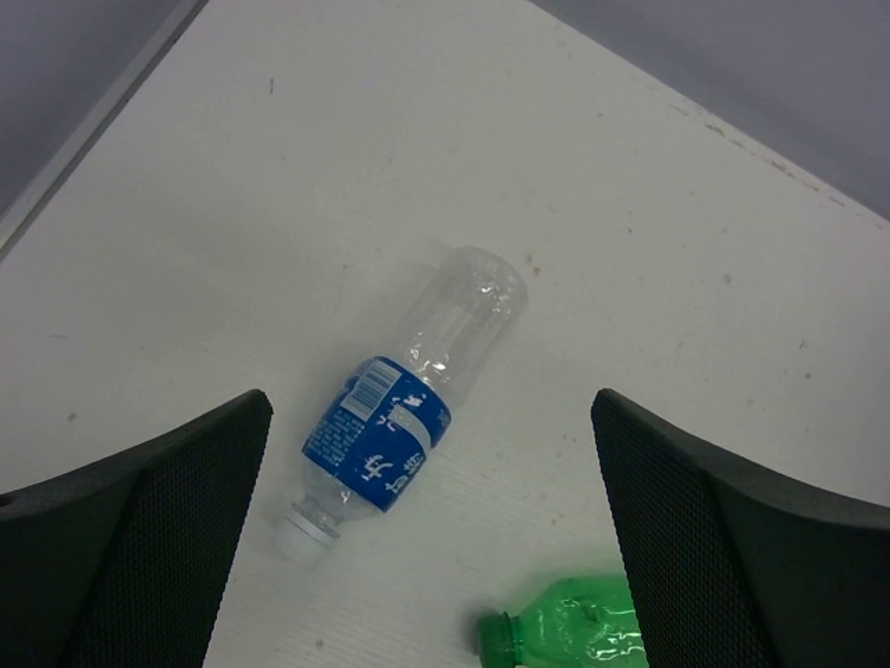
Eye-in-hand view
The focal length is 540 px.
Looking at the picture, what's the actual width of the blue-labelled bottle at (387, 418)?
about 6.2 centimetres

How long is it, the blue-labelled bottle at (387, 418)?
about 21.1 centimetres

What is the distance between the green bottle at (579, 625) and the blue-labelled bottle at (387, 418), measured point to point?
about 17.3 centimetres

